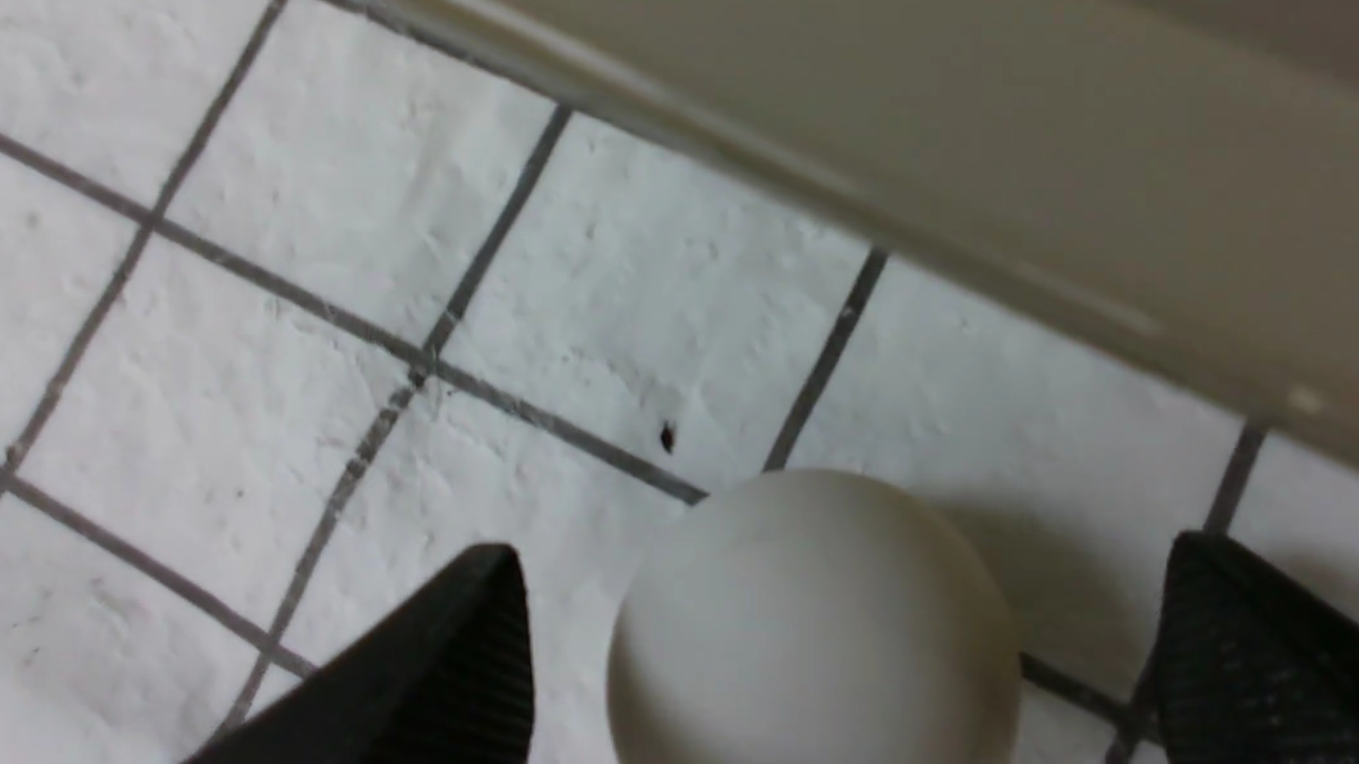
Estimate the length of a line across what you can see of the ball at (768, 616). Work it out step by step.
Real span ~ 3.7 cm
Opposite edges: (619, 616), (1010, 616)
Span in the image = 1010 - 619 = 391 px
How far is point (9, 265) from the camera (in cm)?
16.4
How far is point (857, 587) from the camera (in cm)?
10.2
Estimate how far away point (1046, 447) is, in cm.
13.4
